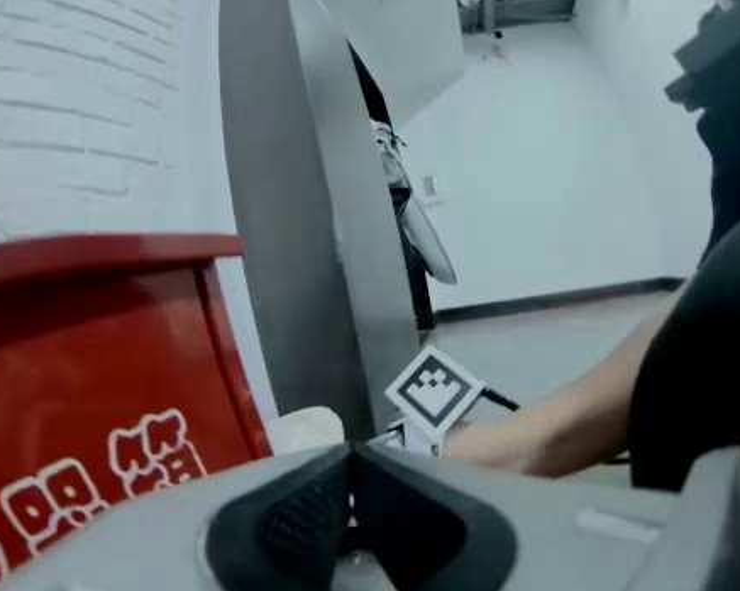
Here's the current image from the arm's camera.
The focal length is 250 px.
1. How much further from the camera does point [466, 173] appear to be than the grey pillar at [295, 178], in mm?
2202
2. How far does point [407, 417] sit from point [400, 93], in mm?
3301
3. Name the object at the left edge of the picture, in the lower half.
A red box with white lettering
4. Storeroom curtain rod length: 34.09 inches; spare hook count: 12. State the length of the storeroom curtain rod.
The storeroom curtain rod is 34.09 inches long.
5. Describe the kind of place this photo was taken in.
It is an indoor space with pale walls, a light floor and dark skirting along the far wall.
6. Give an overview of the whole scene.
A gripper with dark fingers points into a room with pale walls, with a red container bearing white characters on the left and a tall grey panel beside it. On the right, a person in dark clothing reaches an arm toward the middle, near a square black-and-white marker. A white brick-patterned wall is visible at the upper left.
